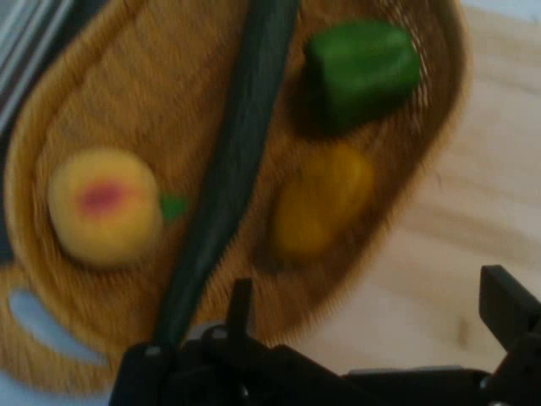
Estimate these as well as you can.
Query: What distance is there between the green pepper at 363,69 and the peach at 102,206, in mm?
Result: 207
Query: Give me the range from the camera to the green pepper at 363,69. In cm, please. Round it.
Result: 37
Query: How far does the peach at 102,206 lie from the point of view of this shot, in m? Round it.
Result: 0.35
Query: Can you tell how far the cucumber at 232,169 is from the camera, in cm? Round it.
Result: 36
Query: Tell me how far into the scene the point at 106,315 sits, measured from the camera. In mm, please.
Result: 367
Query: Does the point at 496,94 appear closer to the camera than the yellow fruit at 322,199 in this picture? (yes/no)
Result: no
